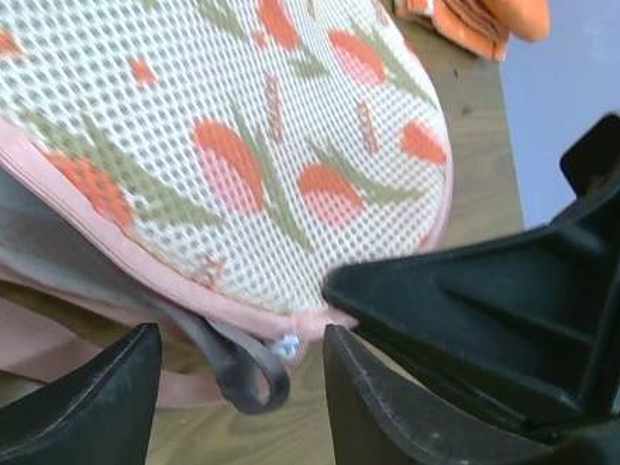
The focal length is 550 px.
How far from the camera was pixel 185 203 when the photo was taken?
132mm

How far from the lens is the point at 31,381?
153mm

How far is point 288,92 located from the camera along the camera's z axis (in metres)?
0.181

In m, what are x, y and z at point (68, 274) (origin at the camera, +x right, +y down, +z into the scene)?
(-0.064, 0.011, 0.140)

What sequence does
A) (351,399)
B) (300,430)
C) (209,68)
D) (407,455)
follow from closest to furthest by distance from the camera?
(407,455) → (351,399) → (209,68) → (300,430)

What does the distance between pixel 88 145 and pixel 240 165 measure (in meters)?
0.047

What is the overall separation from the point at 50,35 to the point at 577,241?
167mm

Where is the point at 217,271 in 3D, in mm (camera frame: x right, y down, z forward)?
(-23, 10, 137)

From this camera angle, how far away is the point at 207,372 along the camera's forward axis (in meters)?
0.206

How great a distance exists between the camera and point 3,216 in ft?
0.439

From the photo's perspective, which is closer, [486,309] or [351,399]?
[351,399]

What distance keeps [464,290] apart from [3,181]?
0.455 ft

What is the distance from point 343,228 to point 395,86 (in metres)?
0.074

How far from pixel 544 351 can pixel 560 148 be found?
44.5cm

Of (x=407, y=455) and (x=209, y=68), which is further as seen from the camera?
(x=209, y=68)

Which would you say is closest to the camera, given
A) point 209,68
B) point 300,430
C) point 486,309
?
point 209,68

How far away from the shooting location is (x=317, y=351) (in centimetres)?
26.9

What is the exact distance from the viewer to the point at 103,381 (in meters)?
0.098

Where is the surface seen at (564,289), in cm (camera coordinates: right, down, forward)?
(8.4, 1.9, 18.9)

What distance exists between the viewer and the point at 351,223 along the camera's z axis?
186 mm

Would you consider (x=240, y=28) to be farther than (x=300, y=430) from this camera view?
No

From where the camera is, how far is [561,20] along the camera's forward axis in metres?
0.555

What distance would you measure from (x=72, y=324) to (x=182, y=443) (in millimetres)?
63
